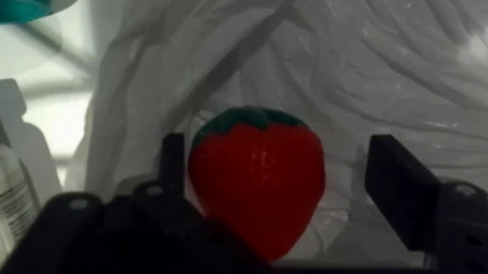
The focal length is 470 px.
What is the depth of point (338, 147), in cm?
17.5
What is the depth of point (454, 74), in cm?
17.4
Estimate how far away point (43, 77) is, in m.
0.18
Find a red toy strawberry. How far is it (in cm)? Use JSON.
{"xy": [257, 181], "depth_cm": 14.1}
